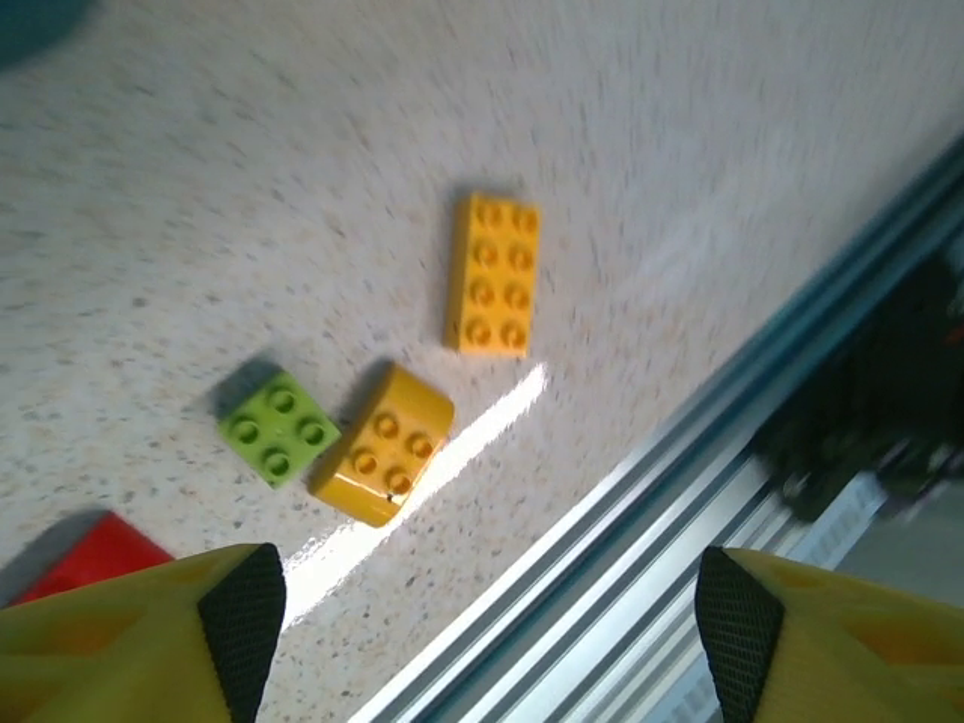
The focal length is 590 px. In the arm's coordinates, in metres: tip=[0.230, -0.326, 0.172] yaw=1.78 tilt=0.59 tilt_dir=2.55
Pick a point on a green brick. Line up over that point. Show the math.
Green brick: pixel (279, 430)
Where the gripper would land: (330, 428)
Offset right in the image ≈ -0.018 m
Offset up in the image ≈ 0.001 m
Image right, in the arm's axes = (cos(yaw), sin(yaw)) = (cos(1.78), sin(1.78)) = (-0.208, 0.978)
Image up, in the arm's axes = (-sin(yaw), cos(yaw)) = (-0.978, -0.208)
Move = offset right · image right + offset up · image up = -0.018 · (-0.208, 0.978) + 0.001 · (-0.978, -0.208) = (0.003, -0.018) m
Target = tip + move = (0.230, -0.326) + (0.003, -0.018) = (0.233, -0.344) m
Distance to move = √(0.003² + (-0.018)²) = 0.018 m
Lined up before the move (within 0.02 m)? 0.018 < 0.02, so yes
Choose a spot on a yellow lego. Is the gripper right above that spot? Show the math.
Yellow lego: pixel (497, 229)
Where the gripper would land: (330, 428)
Offset right in the image ≈ 0.067 m
Offset up in the image ≈ 0.077 m
Image right, in the arm's axes = (cos(yaw), sin(yaw)) = (cos(1.78), sin(1.78)) = (-0.208, 0.978)
Image up, in the arm's axes = (-sin(yaw), cos(yaw)) = (-0.978, -0.208)
Move = offset right · image right + offset up · image up = 0.067 · (-0.208, 0.978) + 0.077 · (-0.978, -0.208) = (-0.089, 0.050) m
Target = tip + move = (0.230, -0.326) + (-0.089, 0.050) = (0.141, -0.276) m
Distance to move = √((-0.089)² + 0.050²) = 0.102 m
Lined up (within 0.02 m)? 0.102 ≥ 0.02, so no
